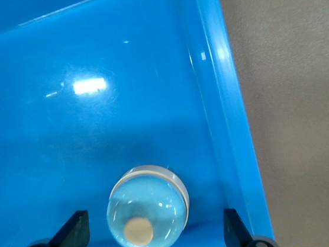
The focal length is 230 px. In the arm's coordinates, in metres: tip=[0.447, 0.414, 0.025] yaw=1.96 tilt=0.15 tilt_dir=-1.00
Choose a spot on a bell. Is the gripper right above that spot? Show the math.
Bell: pixel (148, 209)
Where the gripper would land: (156, 213)
Offset right in the image ≈ -0.004 m
Offset up in the image ≈ 0.007 m
Image right, in the arm's axes = (cos(yaw), sin(yaw)) = (cos(1.96), sin(1.96)) = (-0.379, 0.925)
Image up, in the arm's axes = (-sin(yaw), cos(yaw)) = (-0.925, -0.379)
Move = offset right × image right + offset up × image up = -0.004 × (-0.379, 0.925) + 0.007 × (-0.925, -0.379) = (-0.005, -0.006) m
Goal = tip + move = (0.447, 0.414) + (-0.005, -0.006) = (0.442, 0.408) m
Distance to move = √((-0.005)² + (-0.006)²) = 0.008 m
Lined up (within 0.02 m)? 0.008 < 0.02, so yes
